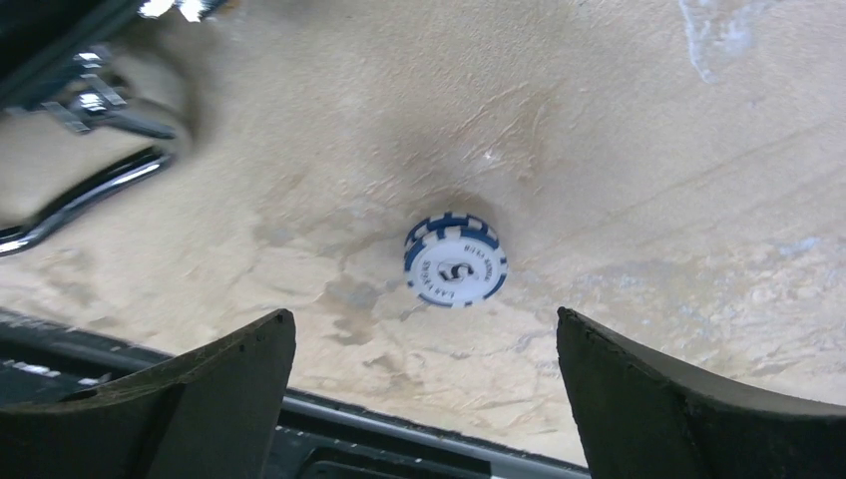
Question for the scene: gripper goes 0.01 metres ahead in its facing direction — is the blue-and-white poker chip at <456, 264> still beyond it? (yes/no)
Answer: Yes.
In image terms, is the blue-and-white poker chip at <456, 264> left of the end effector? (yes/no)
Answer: No.
